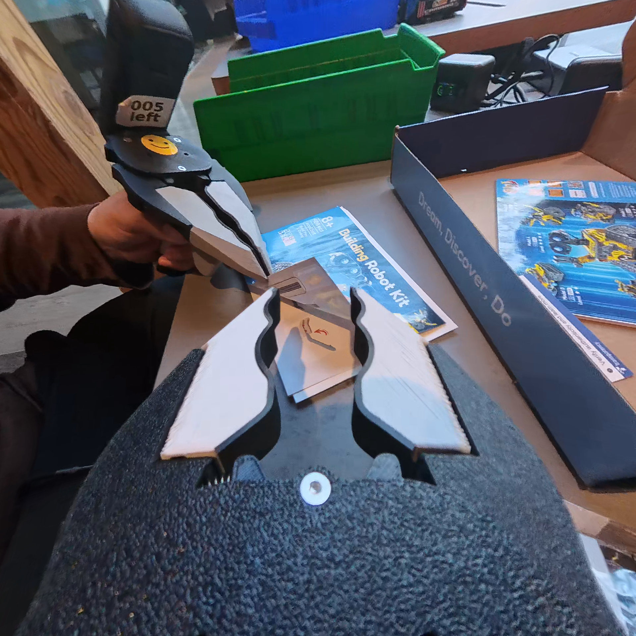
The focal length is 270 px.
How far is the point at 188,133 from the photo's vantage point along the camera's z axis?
2.718 m

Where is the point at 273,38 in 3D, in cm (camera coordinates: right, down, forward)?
(-8.3, -51.8, 49.5)

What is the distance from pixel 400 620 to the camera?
0.037 meters

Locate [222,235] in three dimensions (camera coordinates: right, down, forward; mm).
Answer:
(-71, -61, 199)

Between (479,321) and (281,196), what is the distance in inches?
11.07

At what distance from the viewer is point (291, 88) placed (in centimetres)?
29.8

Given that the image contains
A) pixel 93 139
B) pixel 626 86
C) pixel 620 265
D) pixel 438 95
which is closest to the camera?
pixel 620 265

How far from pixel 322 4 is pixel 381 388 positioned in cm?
71.5

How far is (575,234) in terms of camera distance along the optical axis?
0.232m

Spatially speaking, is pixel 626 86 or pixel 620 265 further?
pixel 626 86

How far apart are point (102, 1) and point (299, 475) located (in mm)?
4975

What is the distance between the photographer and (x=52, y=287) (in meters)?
0.284

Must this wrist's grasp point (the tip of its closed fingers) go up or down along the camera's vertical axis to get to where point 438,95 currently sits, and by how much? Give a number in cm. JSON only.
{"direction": "up", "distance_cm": 34.6}

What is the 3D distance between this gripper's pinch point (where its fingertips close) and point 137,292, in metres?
0.330

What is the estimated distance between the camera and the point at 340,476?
0.153 metres

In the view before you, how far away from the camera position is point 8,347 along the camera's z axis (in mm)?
1208

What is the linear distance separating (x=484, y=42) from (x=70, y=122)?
853mm

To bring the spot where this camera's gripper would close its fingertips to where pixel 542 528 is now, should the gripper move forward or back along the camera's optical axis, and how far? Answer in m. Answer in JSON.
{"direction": "back", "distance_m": 0.103}

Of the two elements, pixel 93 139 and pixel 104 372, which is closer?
pixel 104 372

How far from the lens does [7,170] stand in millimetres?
594

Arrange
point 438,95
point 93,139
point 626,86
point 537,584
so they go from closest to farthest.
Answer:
1. point 537,584
2. point 626,86
3. point 438,95
4. point 93,139

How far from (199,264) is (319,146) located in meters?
0.239

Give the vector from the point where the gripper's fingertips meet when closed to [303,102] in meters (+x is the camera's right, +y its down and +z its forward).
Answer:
(-0.017, -0.236, 0.157)

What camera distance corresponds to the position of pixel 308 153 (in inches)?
14.20

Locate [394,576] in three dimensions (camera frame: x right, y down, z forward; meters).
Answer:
(0.012, 0.040, 0.041)

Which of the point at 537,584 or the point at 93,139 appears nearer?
the point at 537,584

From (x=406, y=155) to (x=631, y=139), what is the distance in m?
0.229
